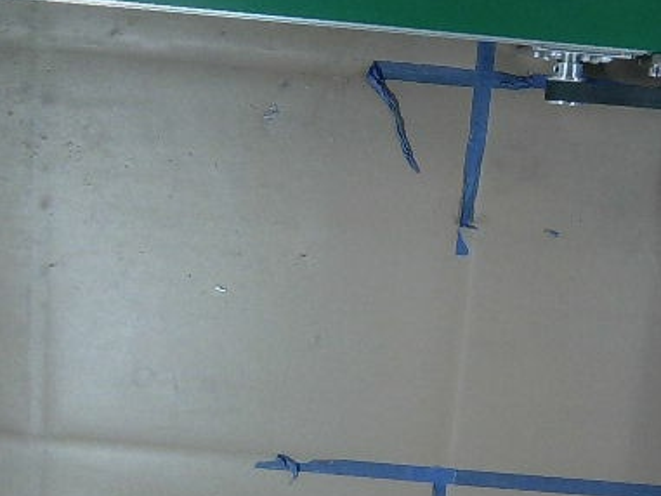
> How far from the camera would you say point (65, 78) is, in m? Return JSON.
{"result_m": 0.469}
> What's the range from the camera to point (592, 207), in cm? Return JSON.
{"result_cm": 45.4}
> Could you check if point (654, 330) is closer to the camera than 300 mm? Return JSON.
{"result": false}
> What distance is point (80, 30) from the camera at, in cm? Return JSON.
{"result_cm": 46.3}
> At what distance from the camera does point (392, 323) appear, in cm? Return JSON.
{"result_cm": 47.7}
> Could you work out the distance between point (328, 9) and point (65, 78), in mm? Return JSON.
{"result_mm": 173}
